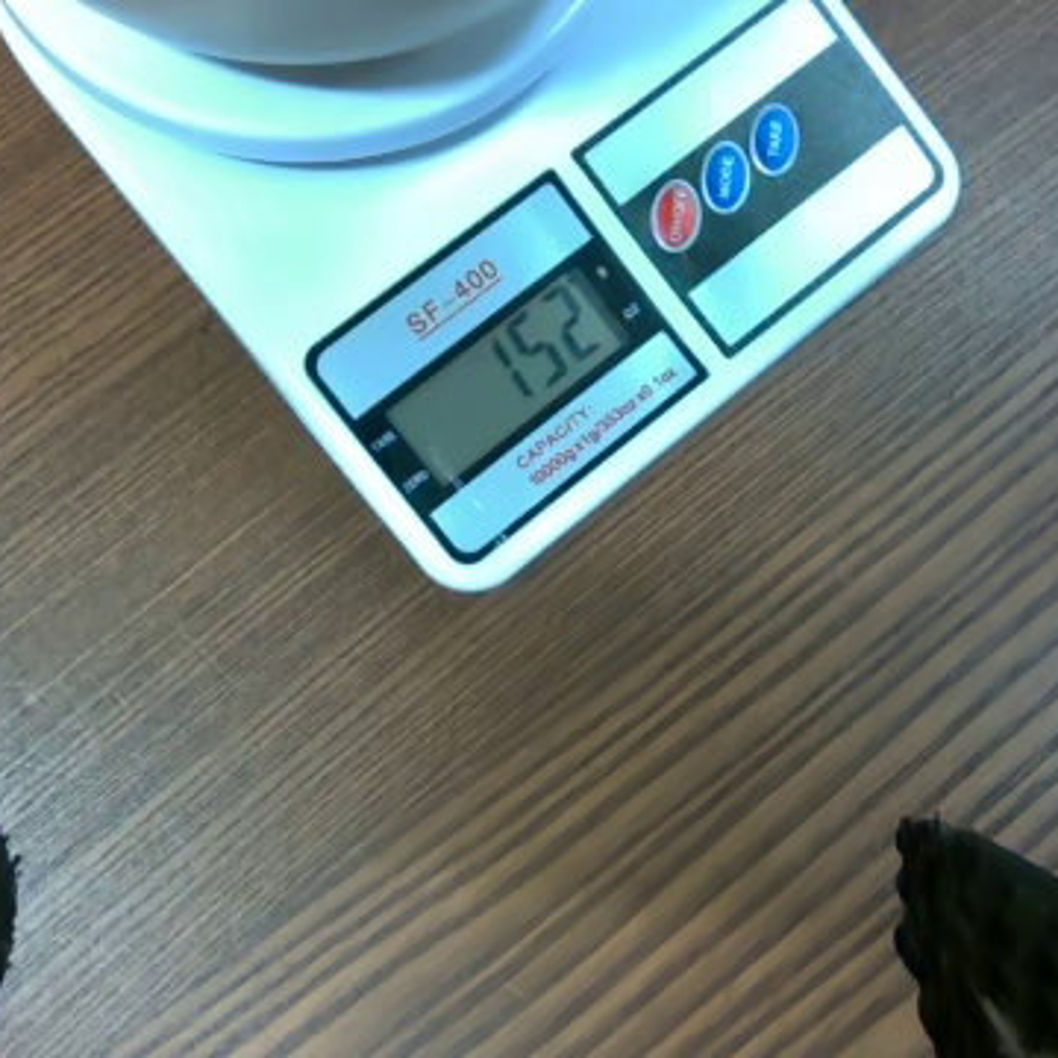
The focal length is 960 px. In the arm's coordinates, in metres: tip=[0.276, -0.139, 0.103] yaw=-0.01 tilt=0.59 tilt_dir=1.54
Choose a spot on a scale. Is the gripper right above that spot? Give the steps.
Scale: pixel (512, 230)
Where the gripper would land: (468, 753)
Error right in the picture ≈ 0.008 m
Error up in the picture ≈ 0.110 m
Picture right, in the arm's axes = (cos(yaw), sin(yaw)) = (cos(-0.01), sin(-0.01)) = (1.000, -0.010)
Picture up, in the arm's axes = (-sin(yaw), cos(yaw)) = (0.010, 1.000)
Move = error right × picture right + error up × picture up = 0.008 × (1.000, -0.010) + 0.110 × (0.010, 1.000) = (0.009, 0.110) m
Goal = tip + move = (0.276, -0.139) + (0.009, 0.110) = (0.285, -0.029) m
Distance to move = √(0.009² + 0.110²) = 0.110 m
Lined up (within 0.02 m)? 0.110 ≥ 0.02, so no
